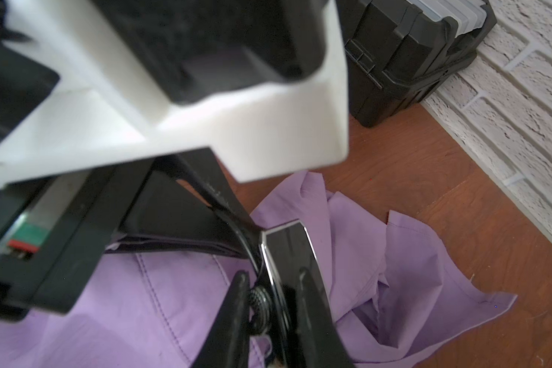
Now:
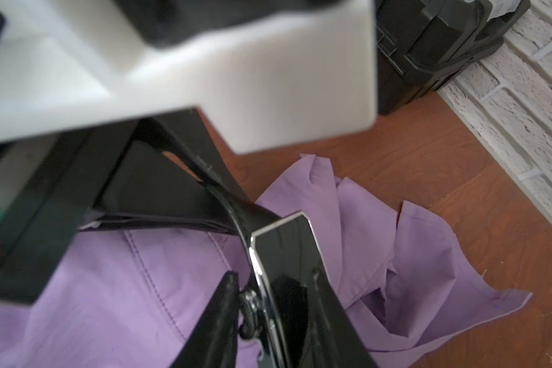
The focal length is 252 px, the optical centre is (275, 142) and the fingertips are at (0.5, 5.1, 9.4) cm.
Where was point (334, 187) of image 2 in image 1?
[325, 201]
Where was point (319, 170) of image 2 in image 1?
[310, 184]
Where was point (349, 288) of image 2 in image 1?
[340, 300]
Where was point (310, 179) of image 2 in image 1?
[301, 193]
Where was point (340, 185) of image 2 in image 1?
[331, 199]
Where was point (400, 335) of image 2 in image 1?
[391, 346]
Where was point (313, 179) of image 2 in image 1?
[304, 193]
